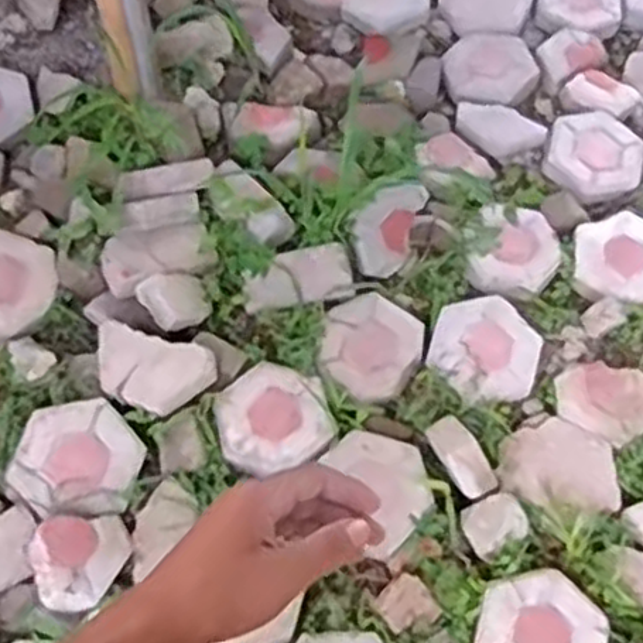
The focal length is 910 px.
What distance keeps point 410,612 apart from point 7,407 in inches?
30.06

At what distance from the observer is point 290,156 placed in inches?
71.64

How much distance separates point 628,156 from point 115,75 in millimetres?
1119

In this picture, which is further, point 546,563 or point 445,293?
point 445,293

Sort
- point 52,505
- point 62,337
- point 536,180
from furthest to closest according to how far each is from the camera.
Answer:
point 536,180
point 62,337
point 52,505

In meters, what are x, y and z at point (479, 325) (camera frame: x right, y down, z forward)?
(0.296, 0.007, 1.706)

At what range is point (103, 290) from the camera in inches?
68.30

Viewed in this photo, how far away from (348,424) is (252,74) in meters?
0.82

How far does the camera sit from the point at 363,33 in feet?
6.89

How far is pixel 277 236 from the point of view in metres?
1.78

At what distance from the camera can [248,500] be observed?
0.49 meters

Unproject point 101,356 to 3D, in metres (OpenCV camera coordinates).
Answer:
(-0.392, 0.062, 1.630)

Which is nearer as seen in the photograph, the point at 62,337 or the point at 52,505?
the point at 52,505

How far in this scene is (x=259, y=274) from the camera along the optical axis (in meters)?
1.76

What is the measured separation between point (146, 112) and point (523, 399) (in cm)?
91.8

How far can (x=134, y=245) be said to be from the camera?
1.74 metres

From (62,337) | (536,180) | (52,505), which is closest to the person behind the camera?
(52,505)

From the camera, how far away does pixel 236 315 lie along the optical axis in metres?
1.73

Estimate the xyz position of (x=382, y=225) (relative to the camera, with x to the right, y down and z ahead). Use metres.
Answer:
(0.120, -0.190, 1.791)

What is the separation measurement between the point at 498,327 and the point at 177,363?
23.51 inches

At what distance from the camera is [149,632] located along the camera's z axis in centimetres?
45.3

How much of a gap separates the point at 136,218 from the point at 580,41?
1.11m

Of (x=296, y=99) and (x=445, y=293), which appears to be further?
(x=296, y=99)
